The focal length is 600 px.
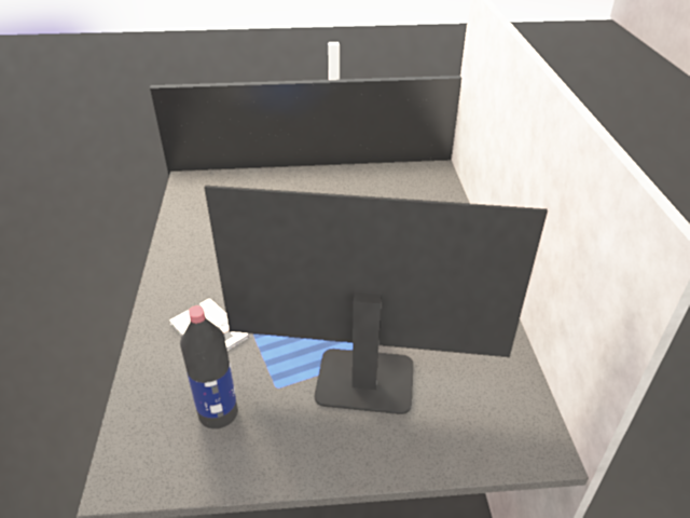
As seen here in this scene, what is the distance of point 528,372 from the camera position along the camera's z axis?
4.658 feet

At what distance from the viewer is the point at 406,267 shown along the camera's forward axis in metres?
1.163

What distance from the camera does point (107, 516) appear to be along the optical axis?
1154 millimetres

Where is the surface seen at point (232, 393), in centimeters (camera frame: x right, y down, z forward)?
(-23.9, 28.4, 127.2)

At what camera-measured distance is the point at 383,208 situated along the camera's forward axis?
1.084 meters

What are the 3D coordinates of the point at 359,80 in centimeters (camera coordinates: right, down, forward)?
(4.8, -58.6, 197.2)

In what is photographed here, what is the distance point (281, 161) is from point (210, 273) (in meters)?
0.603

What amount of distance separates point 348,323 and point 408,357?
23.8cm

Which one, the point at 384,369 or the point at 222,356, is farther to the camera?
the point at 384,369

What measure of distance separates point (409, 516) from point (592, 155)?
50.99 inches

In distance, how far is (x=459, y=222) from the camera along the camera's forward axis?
108.3 cm

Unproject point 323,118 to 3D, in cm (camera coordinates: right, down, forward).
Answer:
(-7.1, -47.8, 203.9)

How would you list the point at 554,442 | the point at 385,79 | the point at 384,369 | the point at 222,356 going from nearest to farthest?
the point at 222,356 → the point at 554,442 → the point at 384,369 → the point at 385,79

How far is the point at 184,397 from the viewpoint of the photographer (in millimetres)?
1362

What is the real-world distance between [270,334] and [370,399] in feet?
0.881

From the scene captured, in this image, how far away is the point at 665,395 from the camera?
7.437 ft

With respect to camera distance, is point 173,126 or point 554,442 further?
point 173,126

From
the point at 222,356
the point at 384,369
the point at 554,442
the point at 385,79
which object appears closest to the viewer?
the point at 222,356

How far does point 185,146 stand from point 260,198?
1.074 meters

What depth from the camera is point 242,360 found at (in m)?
1.447

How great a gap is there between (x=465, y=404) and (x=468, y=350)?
0.145 metres

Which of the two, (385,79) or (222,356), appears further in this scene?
(385,79)

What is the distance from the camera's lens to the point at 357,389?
1.369 m
